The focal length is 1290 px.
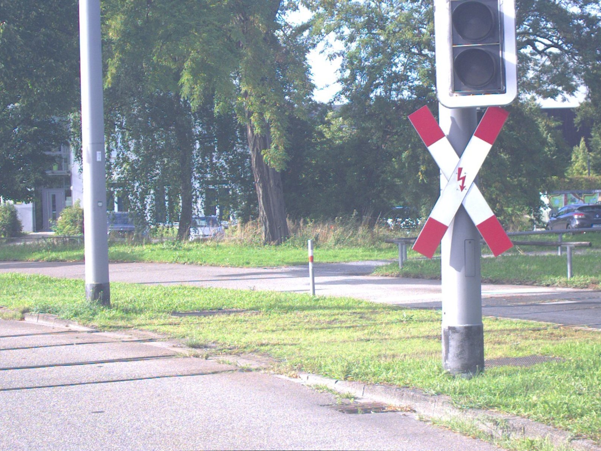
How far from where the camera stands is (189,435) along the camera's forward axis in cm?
870

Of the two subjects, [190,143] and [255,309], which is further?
[190,143]

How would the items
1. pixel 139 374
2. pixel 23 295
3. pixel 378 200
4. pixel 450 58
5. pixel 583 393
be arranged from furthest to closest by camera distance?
pixel 378 200, pixel 450 58, pixel 23 295, pixel 139 374, pixel 583 393

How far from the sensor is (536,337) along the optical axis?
14975 mm

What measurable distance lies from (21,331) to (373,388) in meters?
6.98

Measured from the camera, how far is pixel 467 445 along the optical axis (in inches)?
325

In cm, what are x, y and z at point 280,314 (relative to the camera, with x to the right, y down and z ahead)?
(-28, 124, 1802)

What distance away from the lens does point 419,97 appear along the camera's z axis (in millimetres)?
41721

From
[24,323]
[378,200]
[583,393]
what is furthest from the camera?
[378,200]

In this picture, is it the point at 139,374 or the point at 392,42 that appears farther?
the point at 392,42

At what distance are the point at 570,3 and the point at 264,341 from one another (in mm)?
27798

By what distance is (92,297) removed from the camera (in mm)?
19864

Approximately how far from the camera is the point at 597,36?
3821 cm

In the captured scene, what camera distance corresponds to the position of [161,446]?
8.36 m

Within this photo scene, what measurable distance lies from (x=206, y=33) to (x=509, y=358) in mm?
15907

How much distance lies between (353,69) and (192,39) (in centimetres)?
1253

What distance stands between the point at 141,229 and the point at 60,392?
26.9 m

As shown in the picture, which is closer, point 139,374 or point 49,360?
point 139,374

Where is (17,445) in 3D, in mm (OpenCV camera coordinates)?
(-1842, 1419, 8348)

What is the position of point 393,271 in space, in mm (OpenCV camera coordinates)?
(1823, 907, 25366)

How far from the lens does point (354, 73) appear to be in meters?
37.7

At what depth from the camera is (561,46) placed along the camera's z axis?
40375mm

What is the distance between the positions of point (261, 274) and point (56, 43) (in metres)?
6.60
